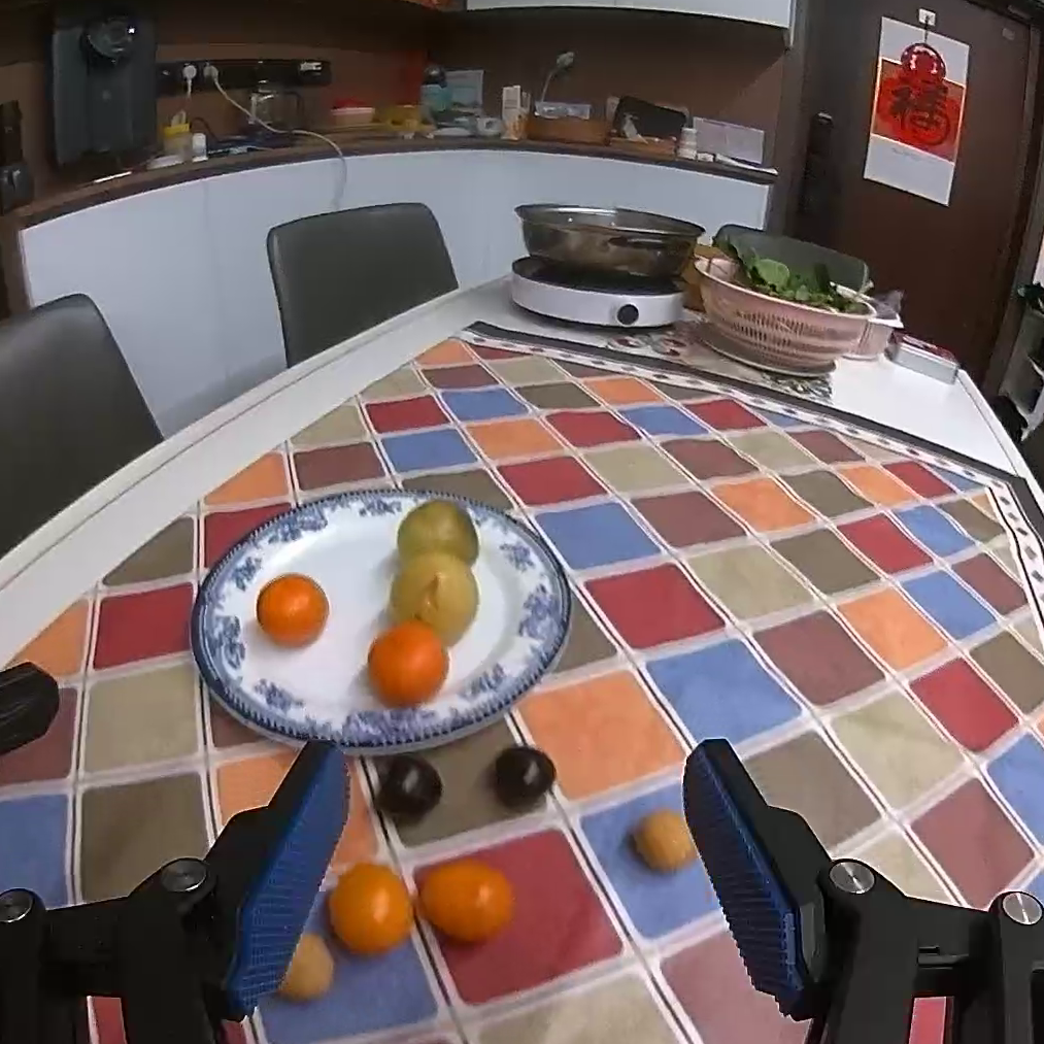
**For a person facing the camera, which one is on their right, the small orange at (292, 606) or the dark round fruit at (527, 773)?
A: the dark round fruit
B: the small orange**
B

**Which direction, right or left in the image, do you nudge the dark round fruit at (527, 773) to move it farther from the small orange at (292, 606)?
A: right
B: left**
A

